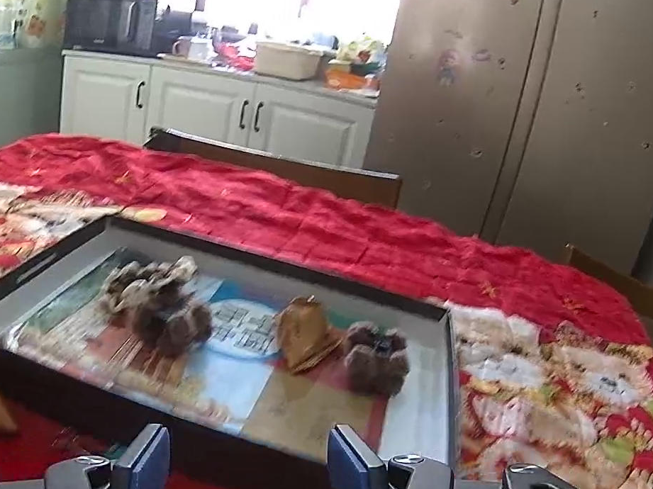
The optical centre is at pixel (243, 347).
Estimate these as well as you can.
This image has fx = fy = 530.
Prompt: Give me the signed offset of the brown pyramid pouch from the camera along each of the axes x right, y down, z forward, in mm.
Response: (41, 19, 372)

